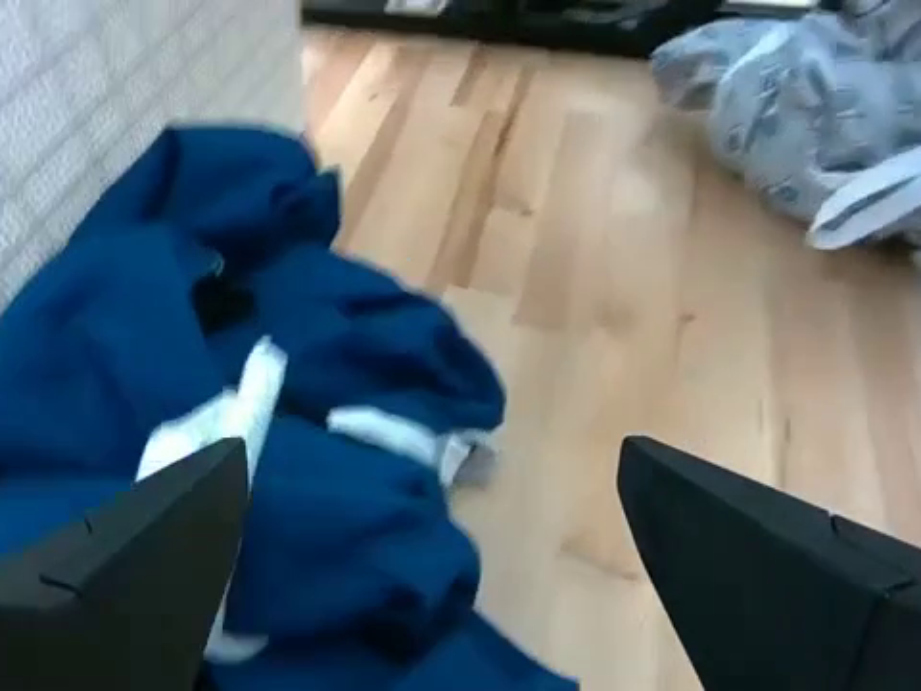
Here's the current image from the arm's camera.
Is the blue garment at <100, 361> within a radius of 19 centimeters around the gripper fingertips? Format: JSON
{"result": true}
